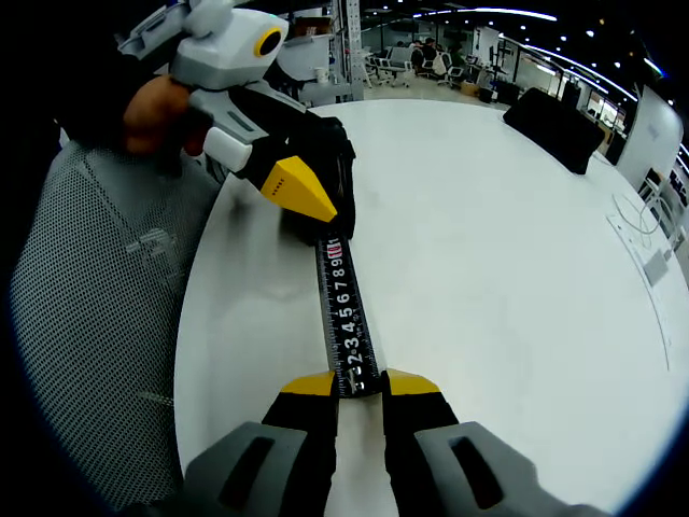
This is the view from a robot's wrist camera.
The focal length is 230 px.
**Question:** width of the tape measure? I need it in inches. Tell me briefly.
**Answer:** That'd be about 1.0in.

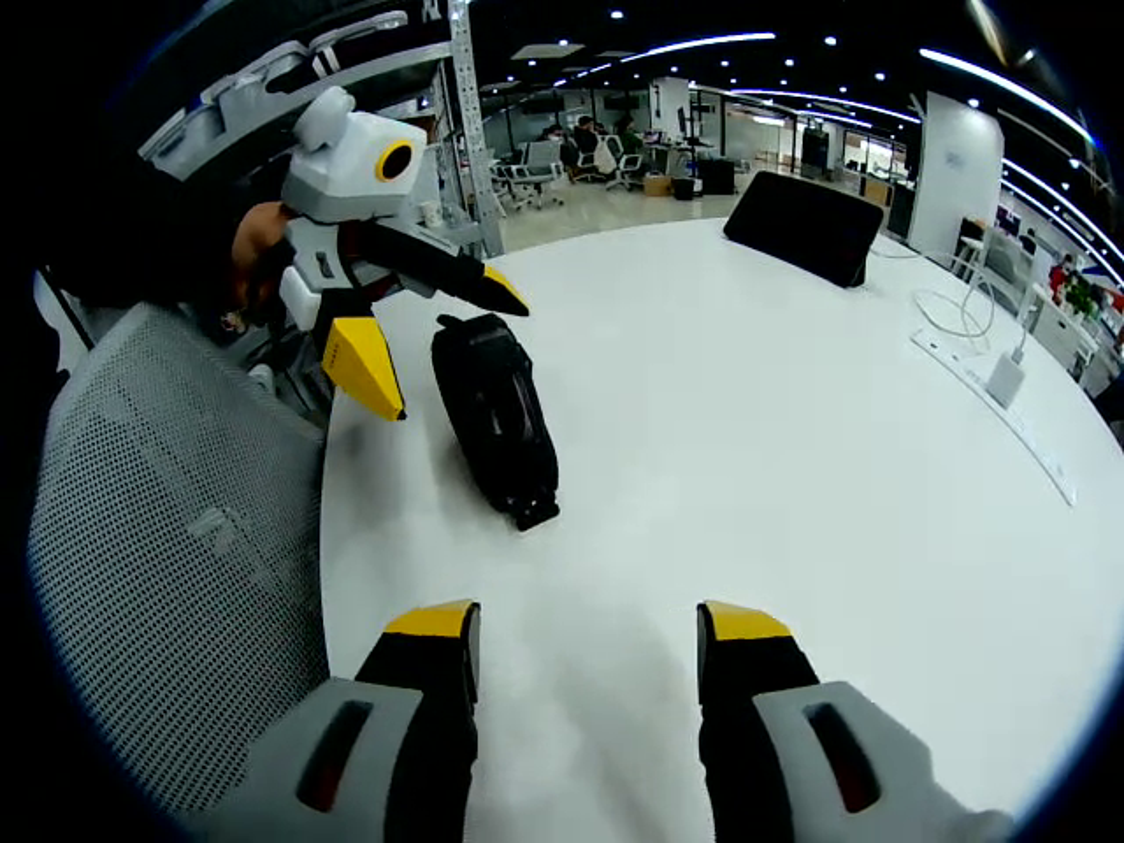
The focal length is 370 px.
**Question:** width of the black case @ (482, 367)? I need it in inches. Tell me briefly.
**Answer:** That'd be about 1.7in.

